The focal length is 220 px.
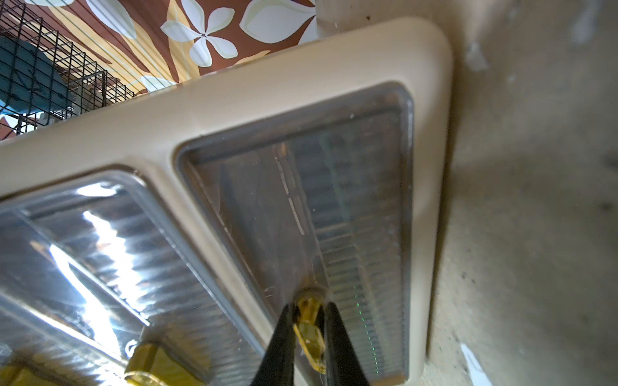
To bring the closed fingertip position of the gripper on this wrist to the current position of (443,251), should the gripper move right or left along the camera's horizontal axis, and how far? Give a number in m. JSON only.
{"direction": "right", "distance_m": 0.057}

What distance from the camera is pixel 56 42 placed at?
0.824 feet

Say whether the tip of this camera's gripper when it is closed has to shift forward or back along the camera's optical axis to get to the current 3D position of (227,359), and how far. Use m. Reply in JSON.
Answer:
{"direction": "forward", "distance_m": 0.018}

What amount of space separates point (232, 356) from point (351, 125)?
0.121m

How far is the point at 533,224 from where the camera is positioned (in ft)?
0.159

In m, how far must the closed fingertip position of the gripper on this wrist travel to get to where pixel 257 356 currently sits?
0.045

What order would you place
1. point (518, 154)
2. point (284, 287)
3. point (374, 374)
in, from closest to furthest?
point (518, 154) < point (284, 287) < point (374, 374)

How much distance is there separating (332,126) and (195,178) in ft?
0.140

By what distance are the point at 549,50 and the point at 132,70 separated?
0.447 m

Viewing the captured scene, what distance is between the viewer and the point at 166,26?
28.5 centimetres

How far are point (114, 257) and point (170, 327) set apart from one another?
4.2cm

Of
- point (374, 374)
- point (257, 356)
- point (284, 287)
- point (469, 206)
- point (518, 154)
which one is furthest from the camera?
point (374, 374)

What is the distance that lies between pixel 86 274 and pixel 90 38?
35.3 centimetres

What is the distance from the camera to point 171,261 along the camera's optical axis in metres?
0.077

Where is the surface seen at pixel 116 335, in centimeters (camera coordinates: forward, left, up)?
(9.4, 8.3, -5.8)

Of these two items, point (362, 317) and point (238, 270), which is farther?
point (362, 317)

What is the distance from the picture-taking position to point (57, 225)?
0.066 meters

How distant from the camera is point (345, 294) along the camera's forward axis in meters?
0.099

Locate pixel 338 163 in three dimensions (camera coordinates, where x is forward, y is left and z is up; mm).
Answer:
(66, -9, 8)

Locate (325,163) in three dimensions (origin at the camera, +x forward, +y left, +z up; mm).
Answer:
(66, -5, 8)

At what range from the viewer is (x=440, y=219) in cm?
8.8

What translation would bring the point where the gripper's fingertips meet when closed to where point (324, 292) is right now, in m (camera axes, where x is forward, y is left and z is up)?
(0.001, -0.007, 0.009)

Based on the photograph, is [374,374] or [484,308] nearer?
[484,308]

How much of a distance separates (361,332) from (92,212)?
0.124 meters

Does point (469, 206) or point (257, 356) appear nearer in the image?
point (469, 206)

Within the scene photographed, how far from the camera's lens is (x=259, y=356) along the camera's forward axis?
114 millimetres

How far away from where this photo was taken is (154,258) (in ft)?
0.248
